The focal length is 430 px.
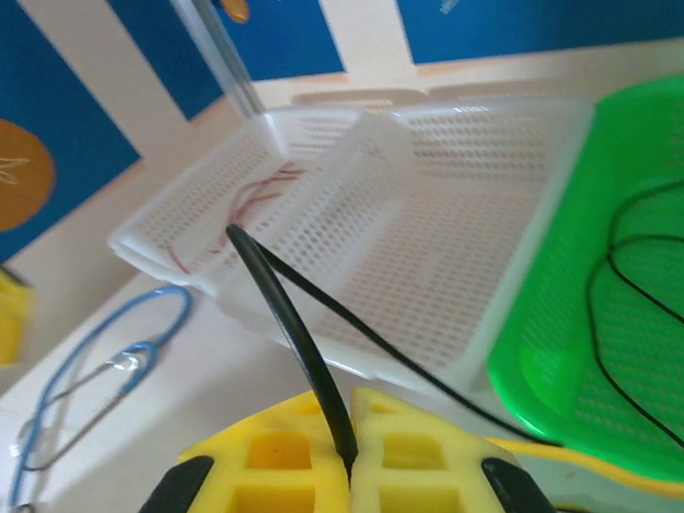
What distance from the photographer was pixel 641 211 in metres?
0.417

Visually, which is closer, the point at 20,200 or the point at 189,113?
the point at 20,200

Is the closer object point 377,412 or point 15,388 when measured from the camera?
point 377,412

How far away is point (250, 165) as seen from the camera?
740mm

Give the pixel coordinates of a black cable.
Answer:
[280,305]

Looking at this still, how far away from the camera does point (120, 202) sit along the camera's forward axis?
73.4 centimetres

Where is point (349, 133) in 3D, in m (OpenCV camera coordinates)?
(0.010, -0.156, 0.548)

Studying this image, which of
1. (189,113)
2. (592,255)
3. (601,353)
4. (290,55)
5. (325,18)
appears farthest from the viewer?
(189,113)

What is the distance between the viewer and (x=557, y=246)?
32.7cm

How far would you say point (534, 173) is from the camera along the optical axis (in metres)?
0.483

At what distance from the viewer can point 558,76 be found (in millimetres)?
473

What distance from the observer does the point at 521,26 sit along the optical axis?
46.1cm

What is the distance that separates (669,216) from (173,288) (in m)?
0.615

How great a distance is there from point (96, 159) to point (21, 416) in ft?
1.290

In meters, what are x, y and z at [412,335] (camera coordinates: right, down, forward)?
(0.068, 0.076, 0.416)

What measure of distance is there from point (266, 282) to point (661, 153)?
1.608ft

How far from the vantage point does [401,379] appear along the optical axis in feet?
0.898

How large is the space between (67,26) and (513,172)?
0.666m
